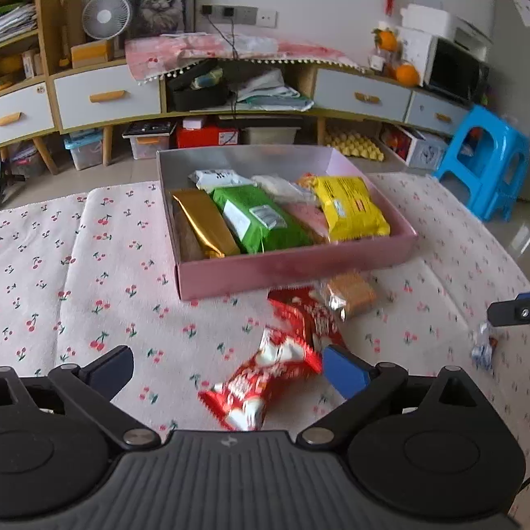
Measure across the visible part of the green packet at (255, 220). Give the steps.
True span ≈ 4.9 cm
Endpoints: (233, 233), (279, 207)
Apparent span = √((279 − 233)² + (233 − 207)²) = 53 px
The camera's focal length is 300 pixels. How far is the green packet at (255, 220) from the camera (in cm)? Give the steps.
Depth = focal length × true span / apparent span = 300 × 4.9 / 53 = 27.7 cm
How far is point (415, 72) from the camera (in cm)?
86.5
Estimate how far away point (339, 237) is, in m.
0.27
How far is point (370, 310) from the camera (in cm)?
26.1
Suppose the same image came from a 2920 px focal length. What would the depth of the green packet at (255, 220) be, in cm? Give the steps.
Depth = focal length × true span / apparent span = 2920 × 4.9 / 53 = 270.0 cm
